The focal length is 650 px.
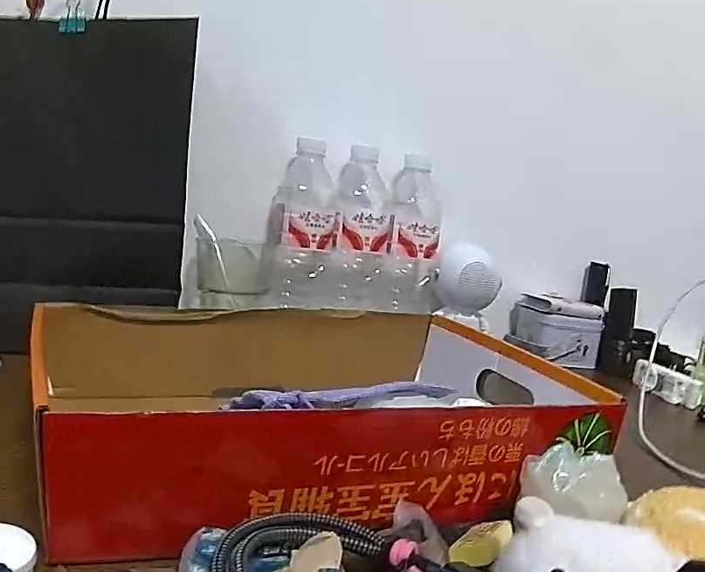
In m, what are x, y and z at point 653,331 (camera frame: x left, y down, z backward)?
(-0.478, 0.051, -0.956)

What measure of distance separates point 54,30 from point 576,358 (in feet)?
2.330

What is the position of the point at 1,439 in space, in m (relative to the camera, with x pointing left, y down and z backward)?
(0.214, 0.090, -0.350)

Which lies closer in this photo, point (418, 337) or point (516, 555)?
point (516, 555)

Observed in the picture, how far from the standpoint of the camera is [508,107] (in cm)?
82.0

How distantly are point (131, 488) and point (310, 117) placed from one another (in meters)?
0.568

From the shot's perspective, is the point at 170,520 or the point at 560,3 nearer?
the point at 170,520

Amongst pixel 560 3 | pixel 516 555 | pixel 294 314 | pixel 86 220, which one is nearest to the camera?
pixel 516 555

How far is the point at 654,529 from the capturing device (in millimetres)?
252

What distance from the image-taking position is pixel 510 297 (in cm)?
86.2

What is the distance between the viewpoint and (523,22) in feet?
2.662

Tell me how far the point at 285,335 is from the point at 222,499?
25.3 cm

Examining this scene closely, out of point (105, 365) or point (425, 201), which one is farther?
point (425, 201)

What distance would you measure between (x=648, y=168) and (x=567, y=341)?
0.323m

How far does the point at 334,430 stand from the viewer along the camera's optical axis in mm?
278

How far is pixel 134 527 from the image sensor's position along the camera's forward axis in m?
0.246

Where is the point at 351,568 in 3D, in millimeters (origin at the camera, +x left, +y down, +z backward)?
(-2, 126, -274)

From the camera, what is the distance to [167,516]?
25.2cm

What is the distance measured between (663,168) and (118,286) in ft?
2.633

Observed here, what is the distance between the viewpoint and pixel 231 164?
0.715 metres

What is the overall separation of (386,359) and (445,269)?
239mm

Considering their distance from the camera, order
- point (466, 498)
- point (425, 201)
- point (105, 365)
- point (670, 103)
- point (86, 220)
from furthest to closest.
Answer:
point (670, 103)
point (425, 201)
point (86, 220)
point (105, 365)
point (466, 498)

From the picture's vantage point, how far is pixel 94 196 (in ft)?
1.849
